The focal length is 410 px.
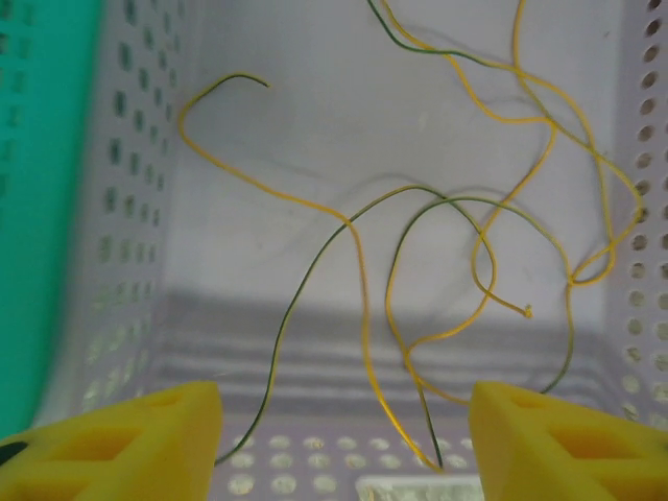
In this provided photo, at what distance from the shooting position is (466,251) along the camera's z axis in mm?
214

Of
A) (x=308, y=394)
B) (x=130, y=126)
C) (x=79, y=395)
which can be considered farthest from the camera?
(x=308, y=394)

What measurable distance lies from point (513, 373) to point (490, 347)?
0.020m

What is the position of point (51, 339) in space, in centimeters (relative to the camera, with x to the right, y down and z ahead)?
(-6.6, 2.0, 9.4)

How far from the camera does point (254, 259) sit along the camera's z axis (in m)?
0.193

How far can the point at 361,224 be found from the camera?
0.203 meters

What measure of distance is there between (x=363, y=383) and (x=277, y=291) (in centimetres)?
6.3

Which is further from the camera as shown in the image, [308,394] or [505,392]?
[308,394]

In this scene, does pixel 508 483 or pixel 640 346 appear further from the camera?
pixel 640 346

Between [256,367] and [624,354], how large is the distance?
190mm

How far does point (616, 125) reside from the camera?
0.229 m

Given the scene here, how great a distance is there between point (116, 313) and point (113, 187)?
0.137ft

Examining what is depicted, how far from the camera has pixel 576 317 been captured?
0.225 metres

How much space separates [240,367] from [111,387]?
6.4cm

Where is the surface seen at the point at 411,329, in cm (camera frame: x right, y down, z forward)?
(3.7, 4.0, 20.7)

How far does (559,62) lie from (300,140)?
0.155m

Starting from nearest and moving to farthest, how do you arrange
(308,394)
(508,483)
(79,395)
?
(508,483) → (79,395) → (308,394)

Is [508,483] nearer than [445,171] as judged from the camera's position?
Yes

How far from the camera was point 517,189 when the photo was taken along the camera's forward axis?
0.220 meters

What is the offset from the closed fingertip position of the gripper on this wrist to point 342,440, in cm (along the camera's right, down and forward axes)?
(0.1, 5.9, 10.8)

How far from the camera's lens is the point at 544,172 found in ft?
0.734

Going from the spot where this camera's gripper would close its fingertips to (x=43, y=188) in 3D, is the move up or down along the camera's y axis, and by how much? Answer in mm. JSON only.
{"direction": "up", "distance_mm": 48}

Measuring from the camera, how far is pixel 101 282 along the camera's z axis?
12.1 centimetres

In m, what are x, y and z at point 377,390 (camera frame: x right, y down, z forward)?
(0.019, 0.069, 0.203)

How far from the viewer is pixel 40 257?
84mm

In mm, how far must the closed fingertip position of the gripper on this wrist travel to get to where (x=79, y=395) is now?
75

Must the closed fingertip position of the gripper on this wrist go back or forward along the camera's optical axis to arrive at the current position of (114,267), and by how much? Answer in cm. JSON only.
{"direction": "forward", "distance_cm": 3.7}
